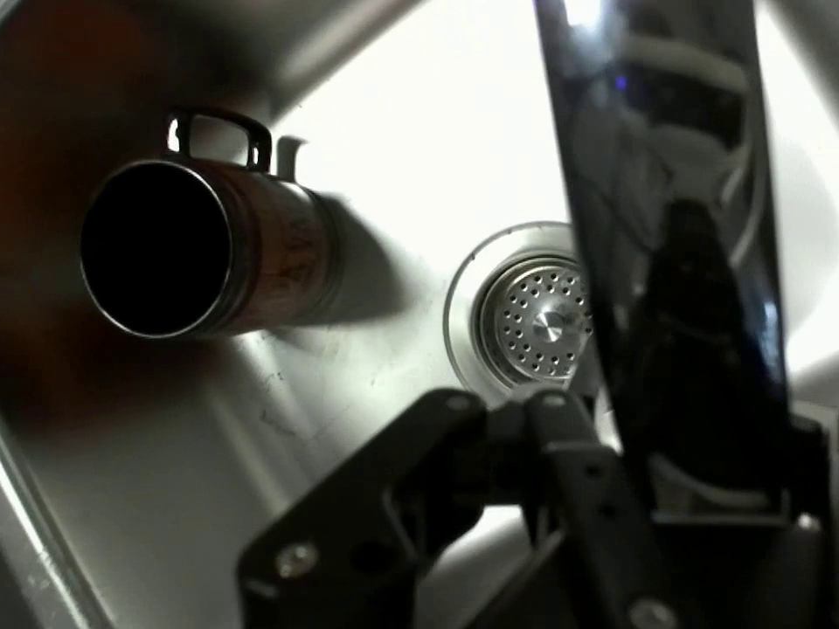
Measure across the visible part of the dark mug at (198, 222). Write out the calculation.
Actual size ≈ 13.1 cm
Endpoints: (82, 227), (330, 217)
Size in the image = √((330 − 82)² + (227 − 217)²) = 248 px
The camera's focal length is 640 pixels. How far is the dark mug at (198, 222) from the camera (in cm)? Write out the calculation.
Depth = focal length × actual size / size in the image = 640 × 13.1 / 248 = 33.8 cm
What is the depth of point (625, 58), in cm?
11.1
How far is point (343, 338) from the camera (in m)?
0.42
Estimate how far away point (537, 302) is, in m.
0.39
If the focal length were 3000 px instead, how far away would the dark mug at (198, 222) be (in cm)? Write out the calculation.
Depth = focal length × actual size / size in the image = 3000 × 13.1 / 248 = 158.5 cm
